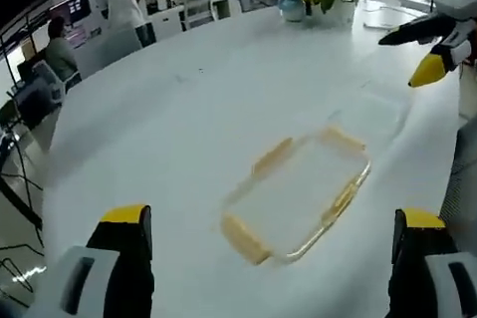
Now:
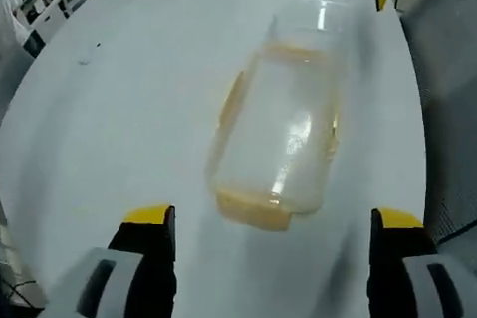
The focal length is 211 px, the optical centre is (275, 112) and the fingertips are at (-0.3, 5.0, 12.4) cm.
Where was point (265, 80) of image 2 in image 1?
[309, 155]
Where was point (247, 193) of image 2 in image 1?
[246, 225]
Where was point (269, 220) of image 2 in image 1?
[250, 251]
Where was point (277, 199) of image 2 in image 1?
[262, 237]
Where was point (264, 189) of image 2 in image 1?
[258, 227]
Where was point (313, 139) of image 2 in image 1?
[319, 209]
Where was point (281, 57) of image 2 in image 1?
[330, 141]
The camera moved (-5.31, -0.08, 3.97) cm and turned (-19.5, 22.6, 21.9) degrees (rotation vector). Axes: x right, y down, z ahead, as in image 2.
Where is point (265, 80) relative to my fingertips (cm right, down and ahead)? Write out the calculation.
Same point in image 1: (309, 155)
Lens distortion: small
With the camera's turn undone = (309, 155) rotated by (19.5, -22.6, -21.9) degrees = (226, 84)
Disparity in x = 226 - 265 = -39 px
Pixels from centre = 226 - 275 = -49 px
Depth = (focal length * move right - pixels from centre * move ahead) / disparity = (211 * (-5.31) - (-49) * 3.97) / (-39) = (-1120.41 - (-194.53)) / (-39) = -925.88 / (-39) = 23.7 cm
Right of the camera = (x - centre x) * depth / focal length = (265 - 275) * 23.7 / 211 = -1.1 cm
Down from the camera = (y - centre y) * depth / focal length = (80 - 112) * 23.7 / 211 = -3.6 cm
Offset = (right, down, depth) - fingertips = (-1.1, -3.6, 23.7) - (-0.3, 5.0, 12.4) = (-0.8, -8.6, 11.3) cm
Between the fingers? no
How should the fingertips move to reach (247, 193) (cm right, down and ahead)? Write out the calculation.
Same point in image 1: (246, 225)
Lens distortion: too large to triangulate
Depth ≈ 17.3 cm
Right of the camera ≈ -2.4 cm
Down from the camera ≈ 7.1 cm
Offset = (right, down, depth) - fingertips = (-2.4, 7.1, 17.3) - (-0.3, 5.0, 12.4) = (-2.1, 2.1, 4.9) cm
Between the fingers? no
